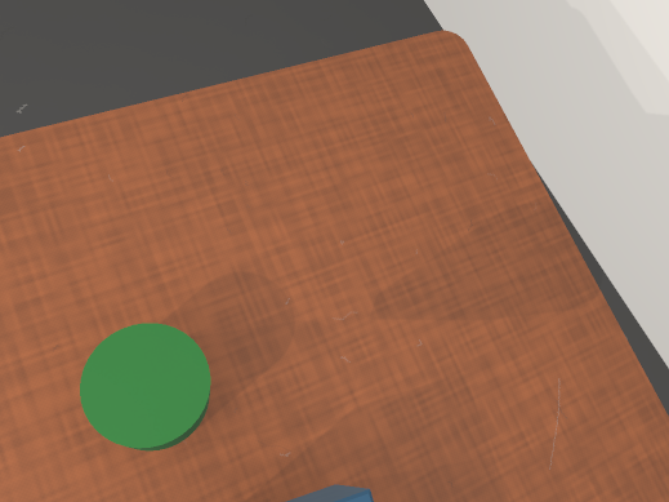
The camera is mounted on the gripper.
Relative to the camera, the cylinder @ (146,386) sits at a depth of 16.6 cm.
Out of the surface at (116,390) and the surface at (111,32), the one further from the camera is the surface at (111,32).
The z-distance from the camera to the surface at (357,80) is 25.1 cm.
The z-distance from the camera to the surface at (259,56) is 24.5 cm.
